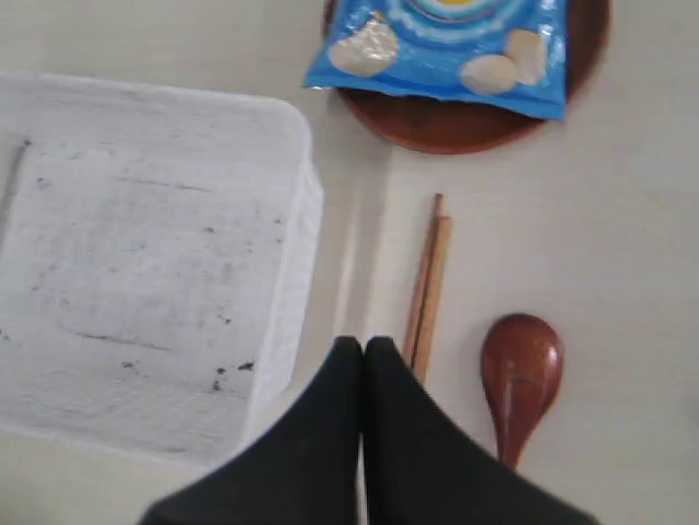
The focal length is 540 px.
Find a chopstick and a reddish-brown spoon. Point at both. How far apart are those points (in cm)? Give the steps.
Chopstick: pixel (430, 273), depth ≈ 28.5 cm
Reddish-brown spoon: pixel (522, 349), depth ≈ 26.3 cm
Gap in the image plane ≈ 5.4 cm
Depth gap = 28.5 − 26.3 = 2.2 cm
Straight-line distance = √(gap in the image plane² + depth gap²) = √(5.4² + 2.2²) = 5.8 cm
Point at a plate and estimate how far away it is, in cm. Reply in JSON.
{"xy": [426, 125], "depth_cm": 28.9}
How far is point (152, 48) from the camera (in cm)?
32.7
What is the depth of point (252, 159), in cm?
30.9
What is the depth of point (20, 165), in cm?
33.1
